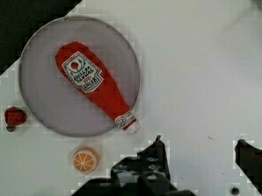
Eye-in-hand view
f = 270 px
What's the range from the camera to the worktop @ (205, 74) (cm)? approx. 55.4 centimeters
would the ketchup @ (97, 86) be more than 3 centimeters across yep
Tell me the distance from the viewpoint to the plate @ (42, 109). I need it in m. approx. 0.551 meters
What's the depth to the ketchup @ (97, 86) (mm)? approx. 508 millimeters
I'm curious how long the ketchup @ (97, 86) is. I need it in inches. approx. 8.3 inches
